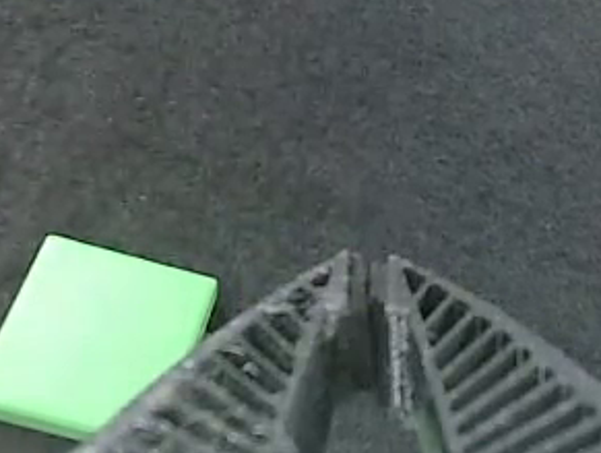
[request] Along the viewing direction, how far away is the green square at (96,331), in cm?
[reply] 19.0 cm.
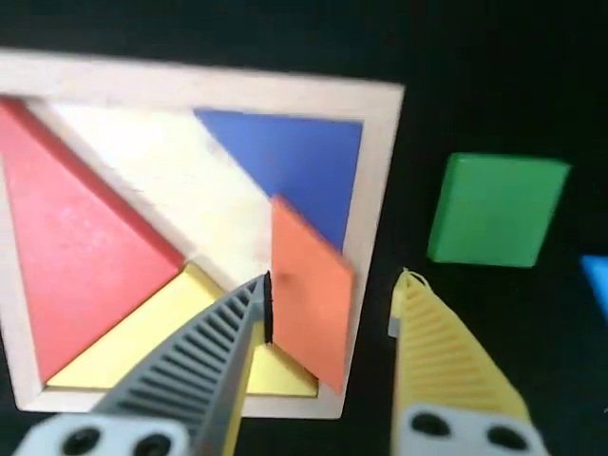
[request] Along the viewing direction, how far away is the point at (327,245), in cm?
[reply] 13.7 cm.
